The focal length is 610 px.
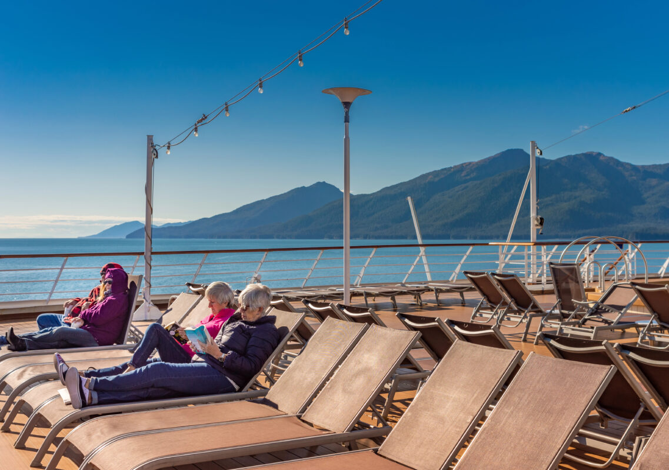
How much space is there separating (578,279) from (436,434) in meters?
4.19

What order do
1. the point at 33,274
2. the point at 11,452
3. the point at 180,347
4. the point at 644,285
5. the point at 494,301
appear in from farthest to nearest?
the point at 33,274 → the point at 494,301 → the point at 644,285 → the point at 180,347 → the point at 11,452

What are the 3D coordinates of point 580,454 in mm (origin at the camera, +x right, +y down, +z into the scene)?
(1110, 992, 2771)

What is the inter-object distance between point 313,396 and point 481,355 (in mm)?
873

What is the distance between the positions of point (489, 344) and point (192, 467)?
146cm

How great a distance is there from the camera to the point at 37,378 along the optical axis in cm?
319

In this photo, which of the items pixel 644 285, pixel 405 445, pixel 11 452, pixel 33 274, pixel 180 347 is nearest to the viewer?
pixel 405 445

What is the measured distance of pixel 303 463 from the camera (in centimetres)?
208

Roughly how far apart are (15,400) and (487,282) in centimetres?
428

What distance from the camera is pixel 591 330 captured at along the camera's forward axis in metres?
5.12

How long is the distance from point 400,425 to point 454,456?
299mm

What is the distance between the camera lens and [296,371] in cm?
305

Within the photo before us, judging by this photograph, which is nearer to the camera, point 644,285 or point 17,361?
point 17,361

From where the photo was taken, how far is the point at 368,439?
8.86 ft

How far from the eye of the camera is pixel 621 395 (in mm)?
2396

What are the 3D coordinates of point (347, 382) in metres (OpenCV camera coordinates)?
(0.06, 0.65, 2.70)

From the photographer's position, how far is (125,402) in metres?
2.84

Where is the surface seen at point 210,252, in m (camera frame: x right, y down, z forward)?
(-1.62, 0.23, 8.02)

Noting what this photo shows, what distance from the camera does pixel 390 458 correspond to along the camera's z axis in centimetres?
218

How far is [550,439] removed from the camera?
1827 mm

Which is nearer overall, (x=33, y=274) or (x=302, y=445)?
(x=302, y=445)

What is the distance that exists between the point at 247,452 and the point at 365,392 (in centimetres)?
59

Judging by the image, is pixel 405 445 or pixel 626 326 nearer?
pixel 405 445
